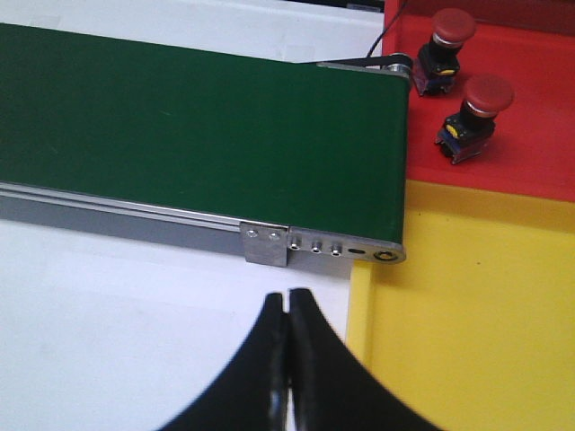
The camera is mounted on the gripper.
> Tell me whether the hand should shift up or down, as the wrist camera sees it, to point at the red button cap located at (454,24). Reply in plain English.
Up, as the camera sees it.
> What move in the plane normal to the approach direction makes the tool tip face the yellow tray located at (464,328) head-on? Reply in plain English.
The offset is 131 mm right and 134 mm down.
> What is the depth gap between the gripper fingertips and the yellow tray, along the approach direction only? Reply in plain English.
Something like 185 mm.
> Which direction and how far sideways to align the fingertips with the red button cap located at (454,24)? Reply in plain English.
Estimate: 142 mm right.
